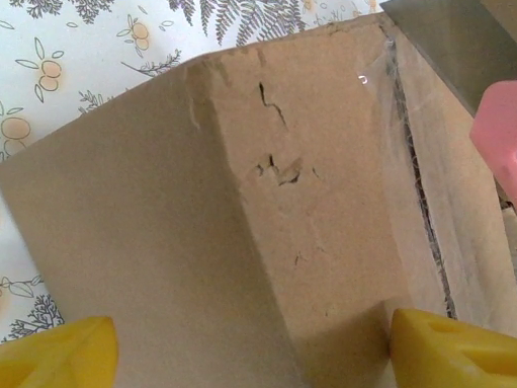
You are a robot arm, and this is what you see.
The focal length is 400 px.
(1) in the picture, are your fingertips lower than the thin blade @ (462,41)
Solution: Yes.
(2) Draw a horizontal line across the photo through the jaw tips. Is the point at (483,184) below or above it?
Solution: The point at (483,184) appears above the jaw tips in the photo.
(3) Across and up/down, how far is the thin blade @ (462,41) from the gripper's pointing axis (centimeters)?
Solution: The sideways and vertical offset from the gripper's axis to the thin blade @ (462,41) is 5.1 centimeters to the right and 6.3 centimeters up.
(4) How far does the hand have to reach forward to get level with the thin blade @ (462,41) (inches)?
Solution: In the gripper's forward direction, the gap from the tips to the thin blade @ (462,41) measures 1.2 inches.
